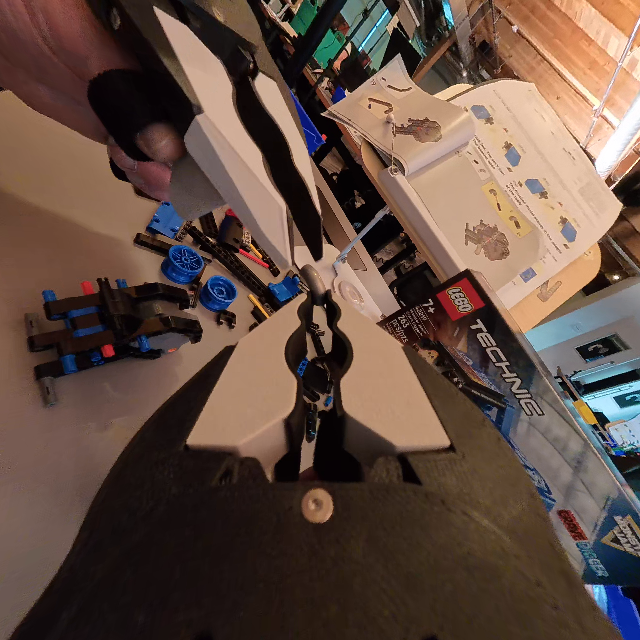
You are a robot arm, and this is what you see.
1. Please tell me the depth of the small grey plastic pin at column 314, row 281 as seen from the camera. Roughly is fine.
14 centimeters
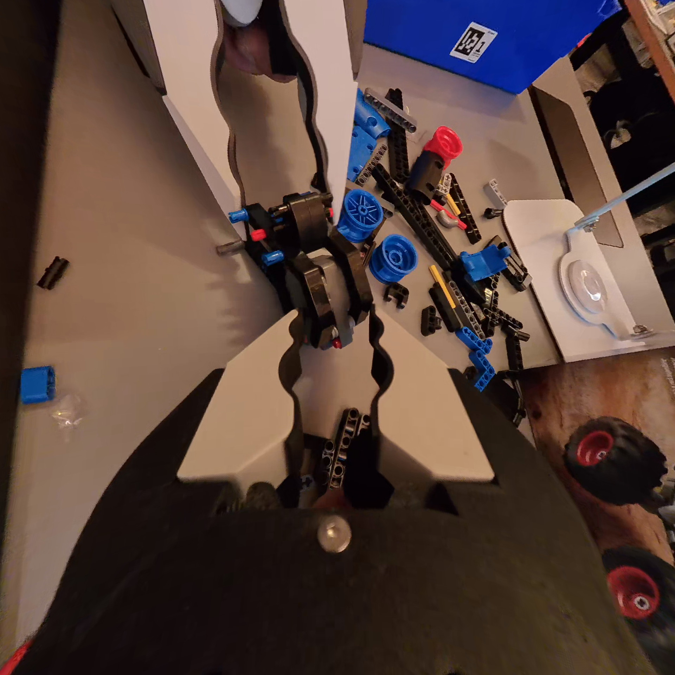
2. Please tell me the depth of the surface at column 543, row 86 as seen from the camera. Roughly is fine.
43 centimeters
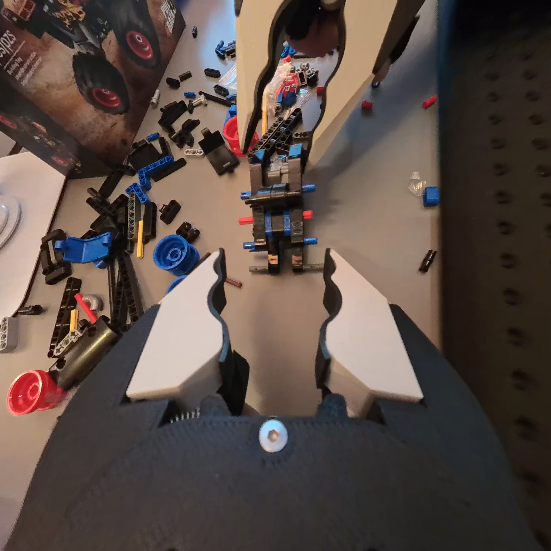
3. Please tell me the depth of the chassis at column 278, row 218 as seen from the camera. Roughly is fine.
16 centimeters
